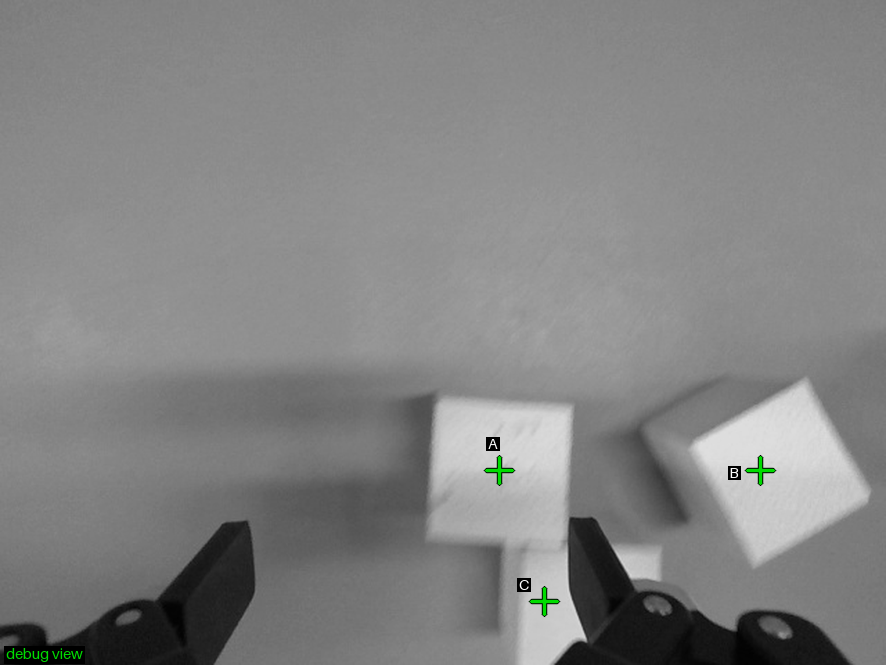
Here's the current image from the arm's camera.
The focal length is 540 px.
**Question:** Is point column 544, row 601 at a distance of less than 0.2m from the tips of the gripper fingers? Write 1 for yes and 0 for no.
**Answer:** 1

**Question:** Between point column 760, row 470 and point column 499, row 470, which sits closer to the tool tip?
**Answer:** point column 499, row 470

